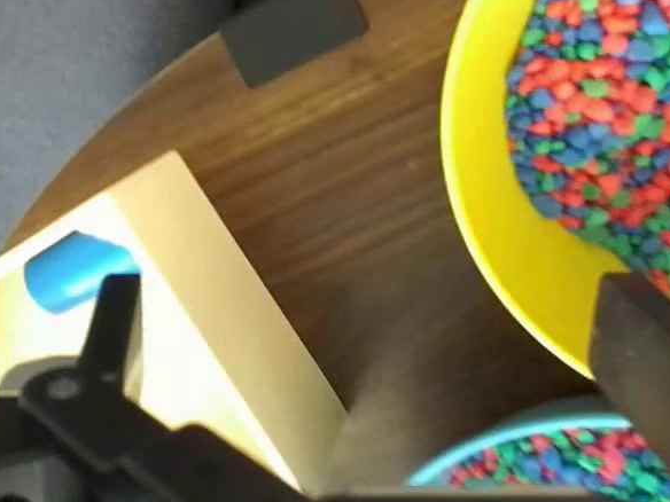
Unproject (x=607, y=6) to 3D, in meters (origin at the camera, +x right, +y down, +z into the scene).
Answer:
(0.076, -0.070, 0.249)

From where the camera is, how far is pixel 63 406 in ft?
0.36

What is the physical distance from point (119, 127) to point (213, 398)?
0.411 ft

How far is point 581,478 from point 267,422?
0.396 feet

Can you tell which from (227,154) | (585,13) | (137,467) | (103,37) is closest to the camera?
(137,467)

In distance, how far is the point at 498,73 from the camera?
0.26 metres

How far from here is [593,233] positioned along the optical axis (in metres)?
0.29

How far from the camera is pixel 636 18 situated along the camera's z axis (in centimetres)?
25.0

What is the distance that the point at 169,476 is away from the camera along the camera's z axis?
0.09m

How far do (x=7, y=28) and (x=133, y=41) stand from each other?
18.6 cm

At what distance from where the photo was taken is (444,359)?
343 mm

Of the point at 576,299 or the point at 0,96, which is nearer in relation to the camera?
the point at 576,299

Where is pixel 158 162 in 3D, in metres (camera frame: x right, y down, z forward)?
(-0.068, -0.034, 0.316)

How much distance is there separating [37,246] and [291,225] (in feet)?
0.33

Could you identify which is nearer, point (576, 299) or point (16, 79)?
point (576, 299)

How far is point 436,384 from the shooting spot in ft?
1.14

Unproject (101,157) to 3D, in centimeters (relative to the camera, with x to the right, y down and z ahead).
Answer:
(-9.8, -3.9, 34.1)

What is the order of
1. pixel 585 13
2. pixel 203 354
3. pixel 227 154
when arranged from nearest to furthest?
pixel 585 13 < pixel 203 354 < pixel 227 154

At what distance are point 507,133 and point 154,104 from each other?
13.9 centimetres

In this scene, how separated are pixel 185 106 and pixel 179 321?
0.295 feet

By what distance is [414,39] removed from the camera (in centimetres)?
29.7

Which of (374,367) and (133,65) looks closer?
(374,367)

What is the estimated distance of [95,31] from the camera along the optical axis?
1.07 meters
